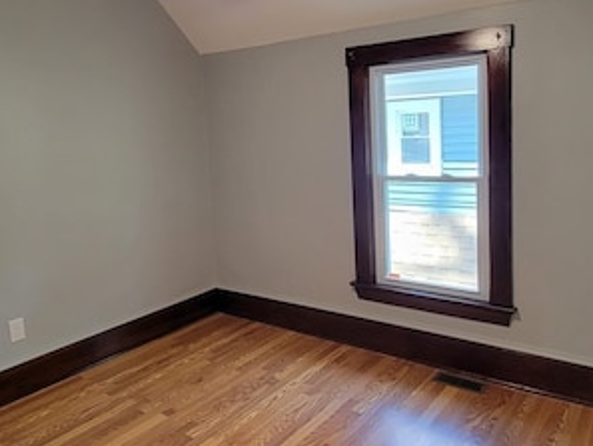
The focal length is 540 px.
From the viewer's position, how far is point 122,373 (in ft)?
10.6

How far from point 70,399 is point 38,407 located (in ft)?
0.51

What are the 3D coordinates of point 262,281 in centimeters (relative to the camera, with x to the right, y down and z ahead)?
(-24, 41, 391)

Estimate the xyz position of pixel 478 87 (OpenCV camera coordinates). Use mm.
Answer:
(967, -727, 2789)

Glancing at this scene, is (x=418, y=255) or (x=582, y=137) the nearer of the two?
(x=582, y=137)

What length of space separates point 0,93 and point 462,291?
2.72 metres

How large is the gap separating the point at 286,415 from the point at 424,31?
7.00 feet

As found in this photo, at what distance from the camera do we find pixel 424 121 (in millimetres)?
3075

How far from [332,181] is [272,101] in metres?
0.70

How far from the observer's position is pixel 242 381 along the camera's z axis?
3072 millimetres

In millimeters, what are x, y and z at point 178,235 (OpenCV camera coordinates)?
(-842, 75, 3857)

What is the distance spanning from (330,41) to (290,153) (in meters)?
0.78

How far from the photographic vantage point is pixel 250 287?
3980mm

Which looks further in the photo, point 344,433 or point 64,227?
point 64,227

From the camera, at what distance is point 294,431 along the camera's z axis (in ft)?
8.44

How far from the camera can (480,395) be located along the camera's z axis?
9.21 feet

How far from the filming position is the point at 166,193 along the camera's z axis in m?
3.74

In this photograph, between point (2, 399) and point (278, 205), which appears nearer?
point (2, 399)

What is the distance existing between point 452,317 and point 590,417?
0.79 m

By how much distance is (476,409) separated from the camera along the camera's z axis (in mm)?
2685

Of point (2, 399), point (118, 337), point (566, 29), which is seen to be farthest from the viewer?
point (118, 337)

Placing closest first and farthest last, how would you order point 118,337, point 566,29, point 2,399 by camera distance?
point 566,29, point 2,399, point 118,337

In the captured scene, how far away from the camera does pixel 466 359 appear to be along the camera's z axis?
119 inches
